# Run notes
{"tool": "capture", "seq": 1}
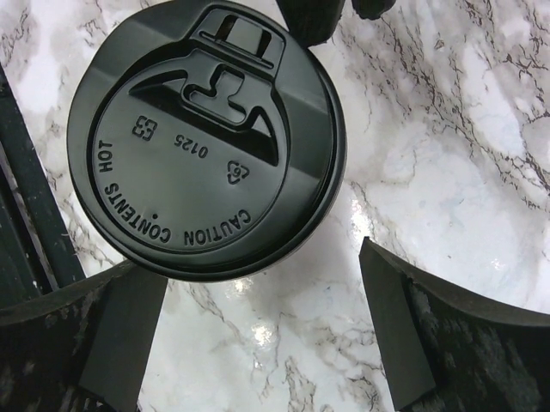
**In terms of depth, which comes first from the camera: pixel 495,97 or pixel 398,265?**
Pixel 398,265

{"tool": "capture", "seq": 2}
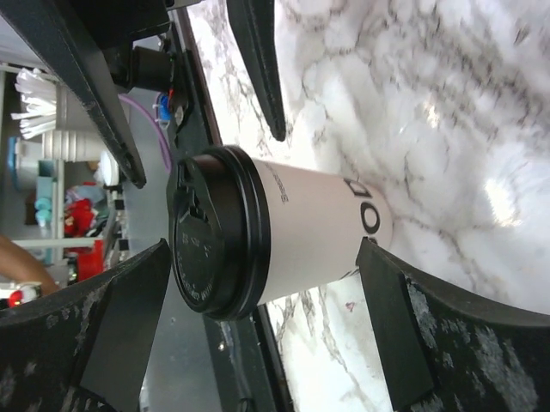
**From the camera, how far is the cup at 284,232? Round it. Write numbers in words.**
Fifteen centimetres

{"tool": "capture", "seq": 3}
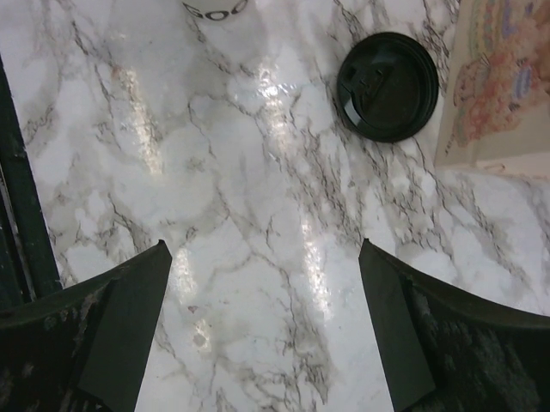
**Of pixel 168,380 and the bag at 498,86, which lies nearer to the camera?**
The bag at 498,86

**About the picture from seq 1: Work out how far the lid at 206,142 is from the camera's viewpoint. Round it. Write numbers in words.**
Ten centimetres

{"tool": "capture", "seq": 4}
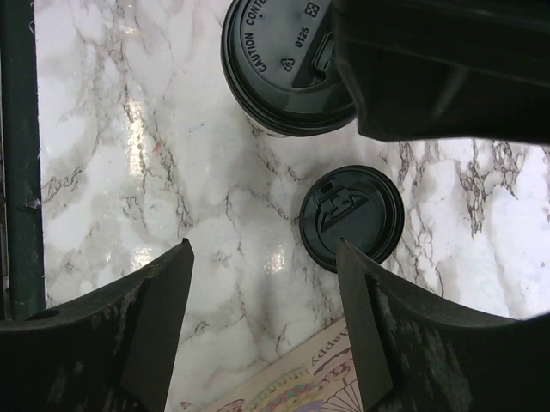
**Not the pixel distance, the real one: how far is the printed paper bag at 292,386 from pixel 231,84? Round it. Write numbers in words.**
Twenty-six centimetres

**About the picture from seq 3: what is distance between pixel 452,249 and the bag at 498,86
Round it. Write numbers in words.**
Fifteen centimetres

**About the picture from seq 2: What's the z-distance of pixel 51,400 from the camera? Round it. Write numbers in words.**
Seven centimetres

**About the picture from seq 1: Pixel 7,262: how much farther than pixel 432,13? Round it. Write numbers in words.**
Three centimetres

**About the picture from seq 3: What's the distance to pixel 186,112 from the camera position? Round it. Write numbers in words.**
Thirty centimetres

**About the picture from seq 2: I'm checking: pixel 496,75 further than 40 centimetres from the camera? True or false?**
False

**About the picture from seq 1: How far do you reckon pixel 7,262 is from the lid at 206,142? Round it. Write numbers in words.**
Twenty-three centimetres

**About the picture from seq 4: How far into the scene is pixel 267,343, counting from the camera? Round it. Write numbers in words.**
Thirty centimetres

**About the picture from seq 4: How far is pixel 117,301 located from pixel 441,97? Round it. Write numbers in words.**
Ten centimetres

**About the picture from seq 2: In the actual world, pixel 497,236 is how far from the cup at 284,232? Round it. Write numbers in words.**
Eleven centimetres

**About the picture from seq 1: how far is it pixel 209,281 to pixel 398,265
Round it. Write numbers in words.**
Six centimetres

